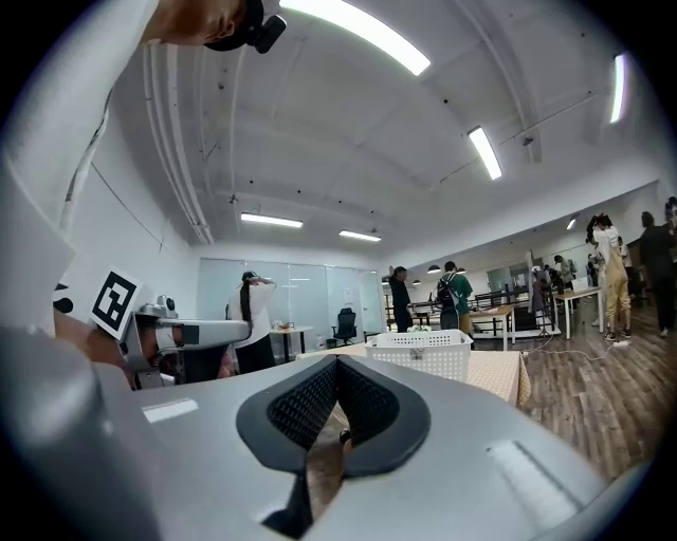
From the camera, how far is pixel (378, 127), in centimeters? 187.5 centimeters from the camera.
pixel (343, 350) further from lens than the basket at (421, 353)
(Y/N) Y
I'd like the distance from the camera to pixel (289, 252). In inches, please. Estimated at 155.5 inches.
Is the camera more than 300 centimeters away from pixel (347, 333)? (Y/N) Y
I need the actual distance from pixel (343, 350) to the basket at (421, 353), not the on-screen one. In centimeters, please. Close to 83.6 centimeters.
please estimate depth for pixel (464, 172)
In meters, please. It's 2.542 meters away.
